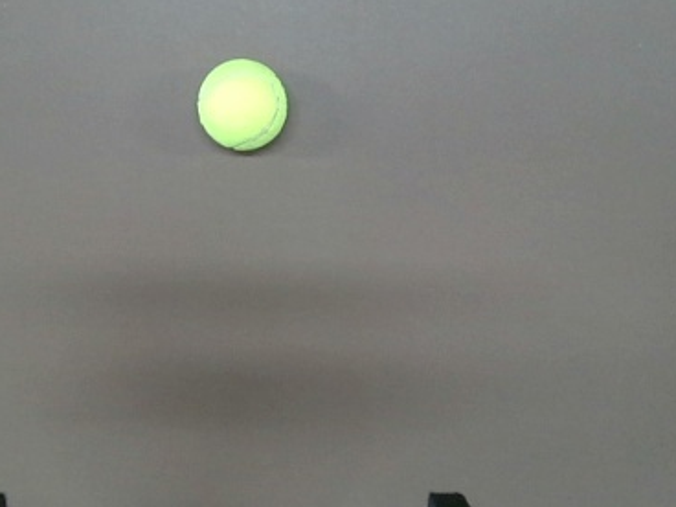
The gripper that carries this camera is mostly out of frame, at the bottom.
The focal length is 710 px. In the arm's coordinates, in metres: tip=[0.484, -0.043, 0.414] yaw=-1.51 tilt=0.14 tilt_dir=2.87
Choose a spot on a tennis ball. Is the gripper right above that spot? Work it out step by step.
Tennis ball: pixel (241, 98)
Going straight down, the gripper lands at: (274, 199)
Error right in the image: about -0.021 m
Error up in the image: about 0.082 m
Image right, in the arm's axes = (cos(yaw), sin(yaw)) = (cos(-1.51), sin(-1.51)) = (0.061, -0.998)
Image up, in the arm's axes = (-sin(yaw), cos(yaw)) = (0.998, 0.061)
Move = error right * image right + error up * image up = -0.021 * (0.061, -0.998) + 0.082 * (0.998, 0.061) = (0.081, 0.026) m
Goal = tip + move = (0.484, -0.043) + (0.081, 0.026) = (0.565, -0.017) m
Distance to move = sqrt(0.081^2 + 0.026^2) = 0.085 m
Lined up (within 0.02 m)? 0.085 >= 0.02, so no
